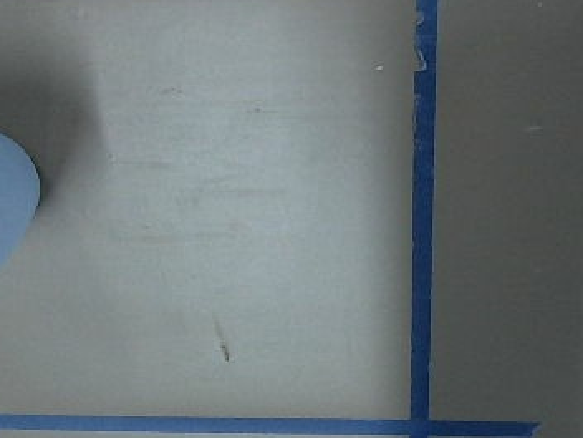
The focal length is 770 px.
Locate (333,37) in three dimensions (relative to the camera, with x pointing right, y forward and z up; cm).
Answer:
(1.9, 34.5, 8.2)

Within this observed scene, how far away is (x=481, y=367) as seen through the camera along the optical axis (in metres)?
0.40

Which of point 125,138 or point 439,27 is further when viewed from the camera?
point 125,138

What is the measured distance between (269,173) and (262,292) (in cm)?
6.4

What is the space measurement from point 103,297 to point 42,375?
0.06 meters

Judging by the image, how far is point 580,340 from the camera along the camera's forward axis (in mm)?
383

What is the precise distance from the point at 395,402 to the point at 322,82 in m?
0.17

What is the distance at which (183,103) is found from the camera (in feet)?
1.20

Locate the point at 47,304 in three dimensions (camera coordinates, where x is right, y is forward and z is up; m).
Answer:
(-0.126, 0.412, -0.044)

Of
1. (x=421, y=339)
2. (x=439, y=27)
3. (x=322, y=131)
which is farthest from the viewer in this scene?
(x=421, y=339)

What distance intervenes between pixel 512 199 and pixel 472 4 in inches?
3.72

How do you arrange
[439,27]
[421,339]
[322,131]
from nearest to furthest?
[439,27] < [322,131] < [421,339]

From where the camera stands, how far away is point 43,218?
1.293 feet

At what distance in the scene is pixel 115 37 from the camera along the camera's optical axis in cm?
35.7

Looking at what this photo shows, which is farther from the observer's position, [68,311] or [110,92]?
[68,311]

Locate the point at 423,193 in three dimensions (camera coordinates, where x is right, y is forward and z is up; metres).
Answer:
(0.063, 0.366, 0.012)

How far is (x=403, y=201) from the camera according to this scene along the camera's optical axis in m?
0.37

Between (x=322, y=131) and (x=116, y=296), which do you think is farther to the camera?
(x=116, y=296)

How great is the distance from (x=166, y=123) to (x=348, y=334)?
0.14 meters

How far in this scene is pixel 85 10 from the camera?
35.4 centimetres

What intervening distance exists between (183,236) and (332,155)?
0.284 ft

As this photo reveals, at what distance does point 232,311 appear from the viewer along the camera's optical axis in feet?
1.31

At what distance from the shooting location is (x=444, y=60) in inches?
13.47
